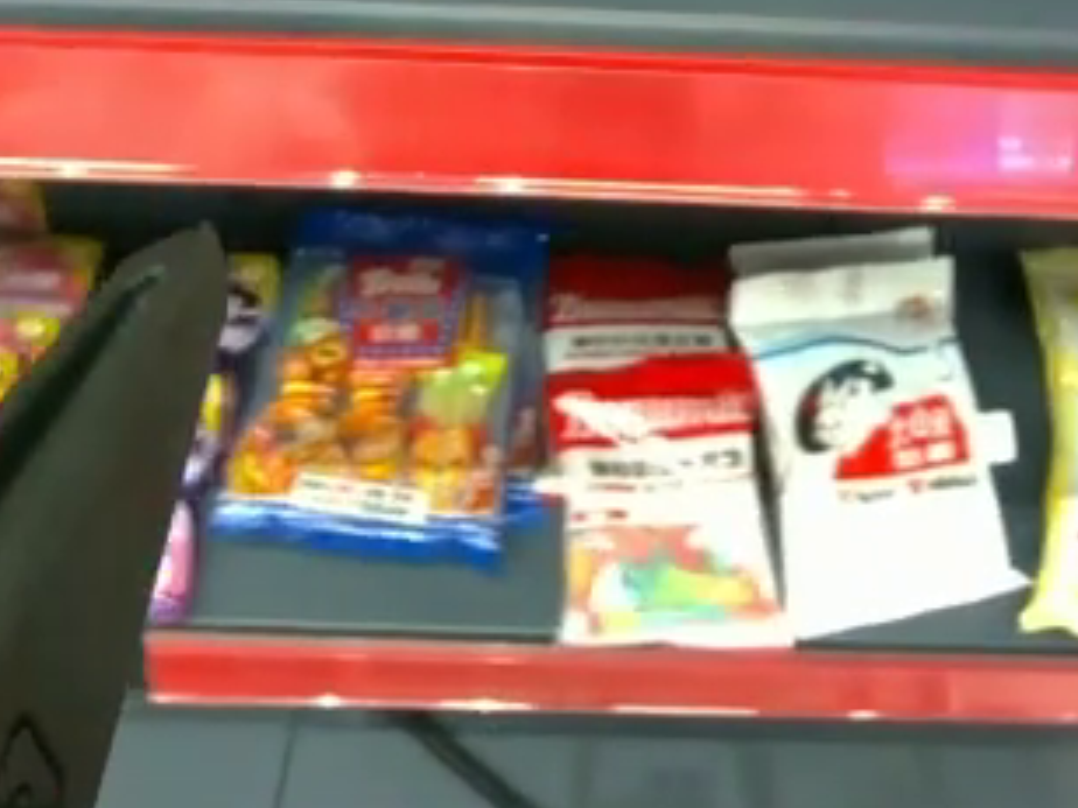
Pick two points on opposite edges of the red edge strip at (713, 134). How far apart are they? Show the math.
Physical span ≈ 3.9 cm
Edges: (711, 201), (716, 58)
Span in the image = sqrt((716 - 711)^2 + (201 - 58)^2) = 143 px
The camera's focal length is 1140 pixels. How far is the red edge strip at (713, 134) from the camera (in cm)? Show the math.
Distance = focal length * physical span / span in the image = 1140 * 3.9 / 143 = 31.1 cm
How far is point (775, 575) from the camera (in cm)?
64.4
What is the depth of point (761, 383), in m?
0.669
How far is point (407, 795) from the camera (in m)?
0.948
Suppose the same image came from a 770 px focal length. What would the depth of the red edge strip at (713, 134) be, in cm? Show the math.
Distance = focal length * physical span / span in the image = 770 * 3.9 / 143 = 21.0 cm
